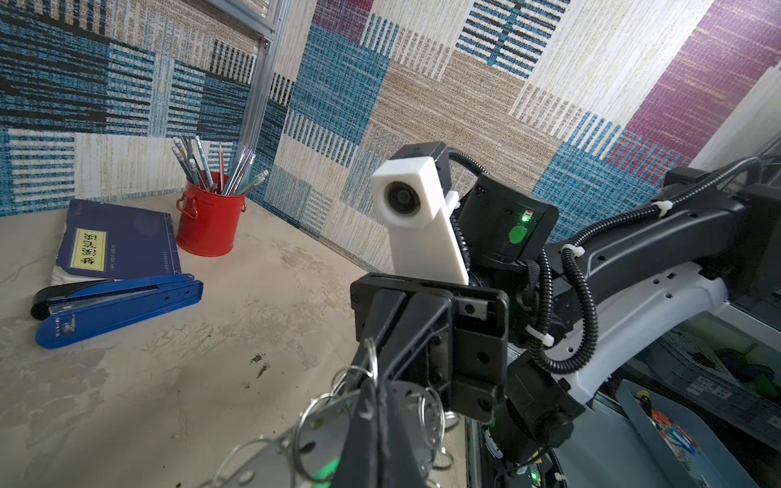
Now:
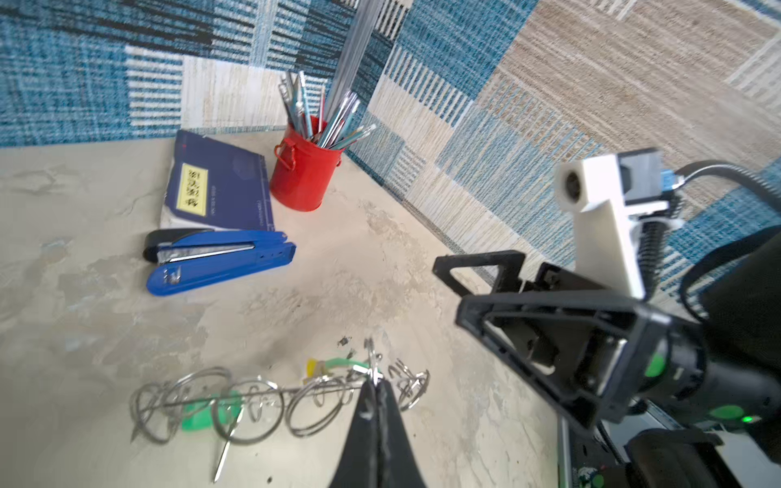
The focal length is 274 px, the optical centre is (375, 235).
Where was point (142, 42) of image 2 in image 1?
[28, 125]
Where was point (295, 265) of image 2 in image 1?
[204, 302]
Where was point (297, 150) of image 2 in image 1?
[198, 201]
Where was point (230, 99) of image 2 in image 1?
[130, 167]
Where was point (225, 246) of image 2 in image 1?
[125, 293]
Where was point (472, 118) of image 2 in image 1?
[361, 159]
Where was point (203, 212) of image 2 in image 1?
[100, 268]
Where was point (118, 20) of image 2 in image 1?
[1, 107]
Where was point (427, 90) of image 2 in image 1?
[321, 142]
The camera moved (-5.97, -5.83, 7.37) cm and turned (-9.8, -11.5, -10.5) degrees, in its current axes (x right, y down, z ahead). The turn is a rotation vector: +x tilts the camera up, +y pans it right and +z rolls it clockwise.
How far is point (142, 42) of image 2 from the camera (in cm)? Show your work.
In image 1: (28, 125)
Lens distortion: small, but non-square pixels can throw off triangulation
Depth ~ 35.9 cm
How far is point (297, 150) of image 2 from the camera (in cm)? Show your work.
In image 1: (198, 201)
Lens distortion: small
Corrected for the turn = (198, 201) rotated by (9.8, 11.5, 10.5) degrees = (274, 132)
Parallax in x = 274 - 297 = -23 px
Pixels from centre = 274 - 375 = -101 px
Depth = (focal length * move right - pixels from centre * move ahead) / parallax = (274 * (-5.97) - (-101) * 7.37) / (-23) = (-1635.78 - (-744.37)) / (-23) = -891.41 / (-23) = 38.8 cm
